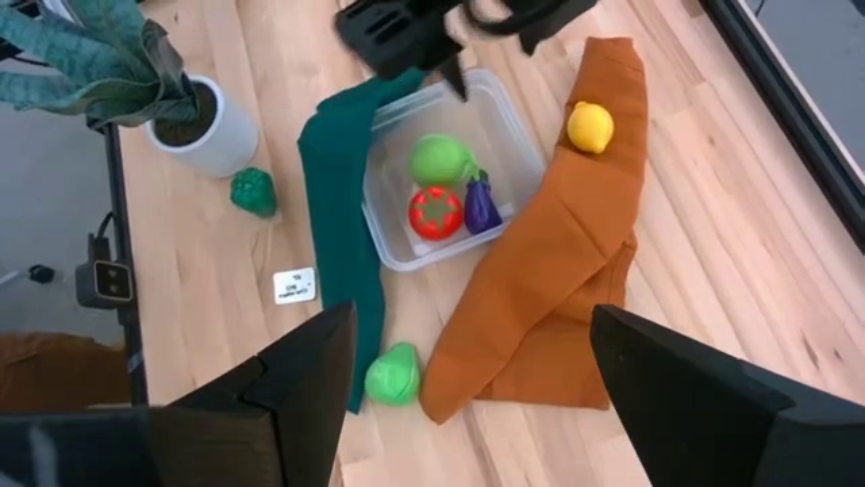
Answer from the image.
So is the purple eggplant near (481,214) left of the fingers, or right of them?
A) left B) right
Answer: B) right
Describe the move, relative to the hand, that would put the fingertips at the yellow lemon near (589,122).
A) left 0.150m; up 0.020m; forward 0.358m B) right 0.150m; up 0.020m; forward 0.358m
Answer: B) right 0.150m; up 0.020m; forward 0.358m
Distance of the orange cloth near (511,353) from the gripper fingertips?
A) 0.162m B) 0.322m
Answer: B) 0.322m
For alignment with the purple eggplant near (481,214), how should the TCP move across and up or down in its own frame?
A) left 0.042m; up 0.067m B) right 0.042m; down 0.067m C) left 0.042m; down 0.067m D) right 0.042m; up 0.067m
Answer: B) right 0.042m; down 0.067m
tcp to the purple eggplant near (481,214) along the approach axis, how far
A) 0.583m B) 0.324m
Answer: B) 0.324m
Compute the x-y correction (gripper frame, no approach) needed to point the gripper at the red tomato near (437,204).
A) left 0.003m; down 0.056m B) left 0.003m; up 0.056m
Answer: A) left 0.003m; down 0.056m
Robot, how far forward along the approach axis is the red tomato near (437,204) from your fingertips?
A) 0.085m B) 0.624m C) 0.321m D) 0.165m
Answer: C) 0.321m
